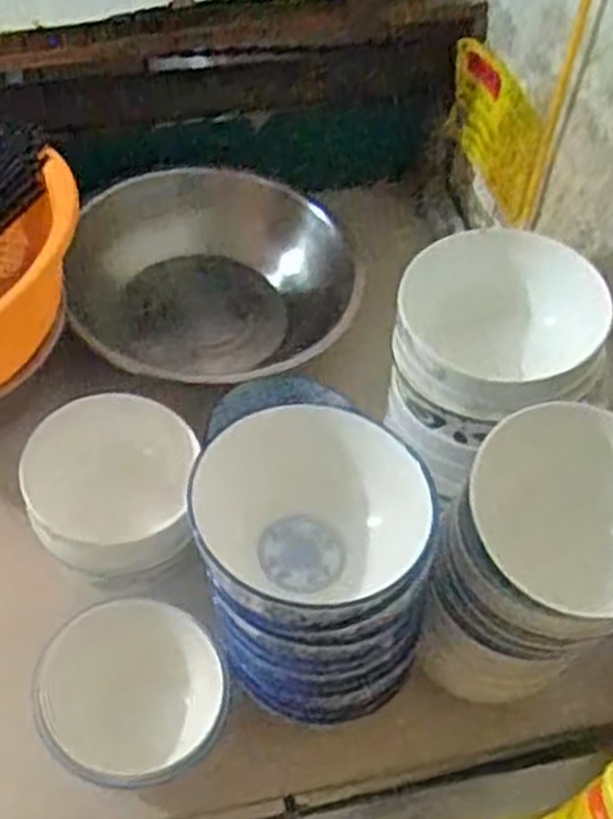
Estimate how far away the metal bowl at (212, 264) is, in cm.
83.2
